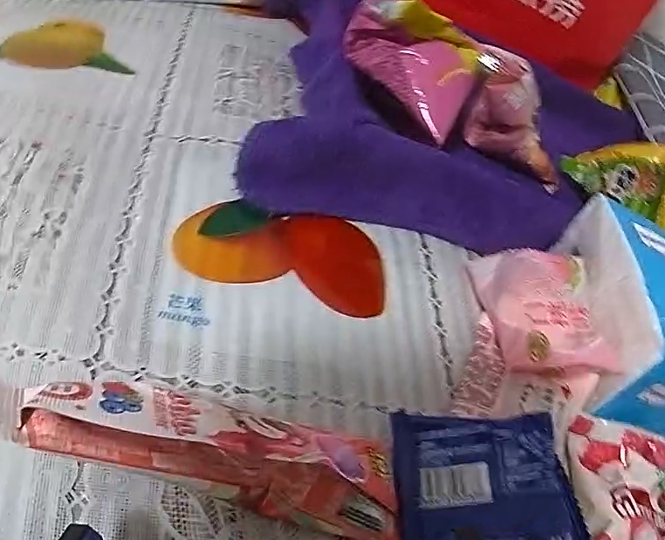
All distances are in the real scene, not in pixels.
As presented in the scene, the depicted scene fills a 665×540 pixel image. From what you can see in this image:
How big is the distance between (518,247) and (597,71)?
280mm

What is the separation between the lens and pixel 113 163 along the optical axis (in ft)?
0.670

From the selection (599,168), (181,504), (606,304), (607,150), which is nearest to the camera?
(181,504)

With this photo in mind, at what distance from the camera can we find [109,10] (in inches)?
11.60

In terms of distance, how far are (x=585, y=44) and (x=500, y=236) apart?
26.9 cm

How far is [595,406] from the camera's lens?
0.644 feet

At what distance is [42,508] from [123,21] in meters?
0.284

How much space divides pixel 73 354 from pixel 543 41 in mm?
414

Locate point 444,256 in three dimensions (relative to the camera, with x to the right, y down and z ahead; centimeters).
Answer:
(5.0, -0.7, 23.8)

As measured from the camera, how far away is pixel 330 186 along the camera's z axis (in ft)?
0.710

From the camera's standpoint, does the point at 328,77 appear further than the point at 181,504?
Yes

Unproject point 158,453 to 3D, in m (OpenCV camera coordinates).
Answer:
(-0.040, 0.042, 0.114)

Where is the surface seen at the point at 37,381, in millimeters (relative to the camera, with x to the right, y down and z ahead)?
(-85, 29, 136)

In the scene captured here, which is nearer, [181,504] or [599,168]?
[181,504]

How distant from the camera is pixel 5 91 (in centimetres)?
21.2

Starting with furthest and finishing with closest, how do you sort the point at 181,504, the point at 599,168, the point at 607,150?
the point at 607,150
the point at 599,168
the point at 181,504

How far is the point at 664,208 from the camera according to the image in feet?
1.092

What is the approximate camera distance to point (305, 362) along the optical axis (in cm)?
17.5

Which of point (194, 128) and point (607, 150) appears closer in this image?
point (194, 128)

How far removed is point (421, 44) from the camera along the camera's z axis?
0.244 meters

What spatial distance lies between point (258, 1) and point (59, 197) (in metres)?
0.240

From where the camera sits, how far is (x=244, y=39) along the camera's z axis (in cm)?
31.0

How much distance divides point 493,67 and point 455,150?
5.5 centimetres
